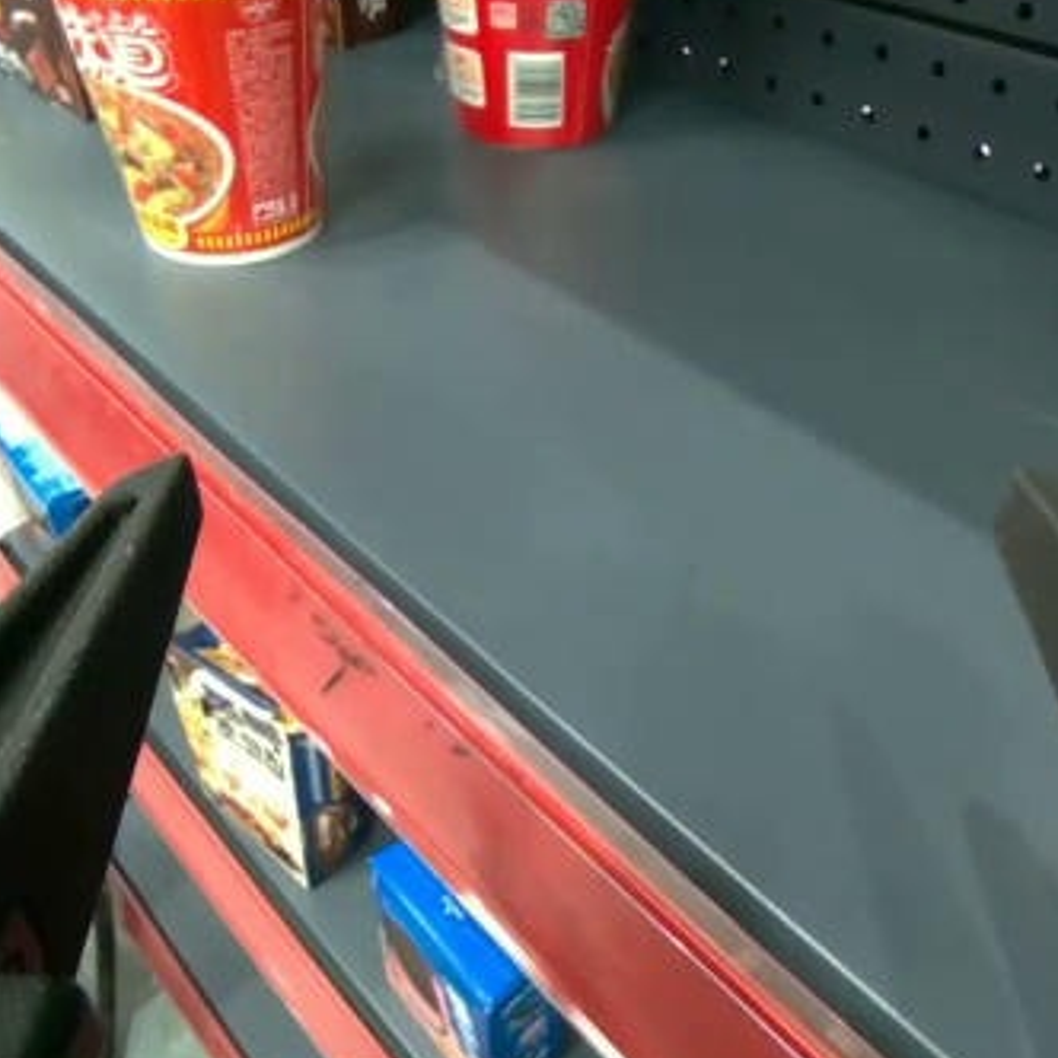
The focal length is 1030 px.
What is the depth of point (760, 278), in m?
0.373
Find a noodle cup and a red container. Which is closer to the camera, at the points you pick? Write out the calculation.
Noodle cup: pixel (192, 30), depth ≈ 30.1 cm
Red container: pixel (530, 4), depth ≈ 38.9 cm
Compare the depths: 30.1 < 38.9
Answer: noodle cup
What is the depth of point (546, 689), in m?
0.247
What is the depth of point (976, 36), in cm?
38.5
